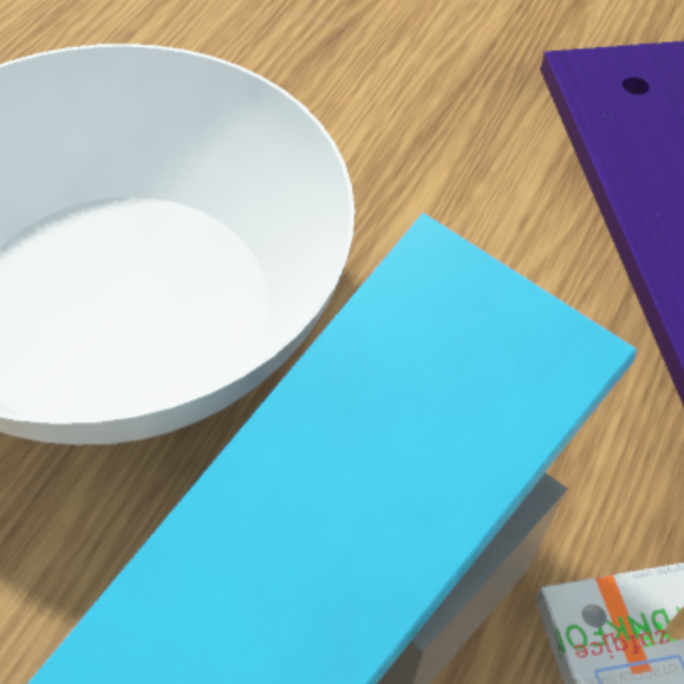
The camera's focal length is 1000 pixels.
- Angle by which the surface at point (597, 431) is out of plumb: 90°
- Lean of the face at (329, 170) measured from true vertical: 14°
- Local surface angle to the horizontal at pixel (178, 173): 54°
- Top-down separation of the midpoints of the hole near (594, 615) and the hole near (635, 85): 22.0 cm
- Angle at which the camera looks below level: 53°
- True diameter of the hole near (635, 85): 1.1 cm
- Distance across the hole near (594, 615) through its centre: 0.6 cm
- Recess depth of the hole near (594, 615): 0.5 cm
